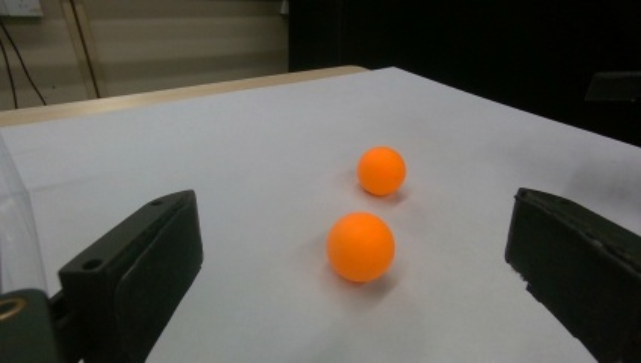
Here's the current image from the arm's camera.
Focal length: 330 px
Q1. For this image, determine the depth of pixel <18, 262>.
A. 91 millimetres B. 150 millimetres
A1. B. 150 millimetres

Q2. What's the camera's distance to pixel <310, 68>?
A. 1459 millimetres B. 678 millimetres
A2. A. 1459 millimetres

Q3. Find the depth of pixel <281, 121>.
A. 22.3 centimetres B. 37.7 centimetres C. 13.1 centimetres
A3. B. 37.7 centimetres

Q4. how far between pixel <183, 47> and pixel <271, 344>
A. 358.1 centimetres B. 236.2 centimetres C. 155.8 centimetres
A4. C. 155.8 centimetres

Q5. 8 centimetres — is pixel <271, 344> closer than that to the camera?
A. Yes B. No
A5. B. No

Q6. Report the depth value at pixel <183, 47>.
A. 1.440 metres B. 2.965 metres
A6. A. 1.440 metres

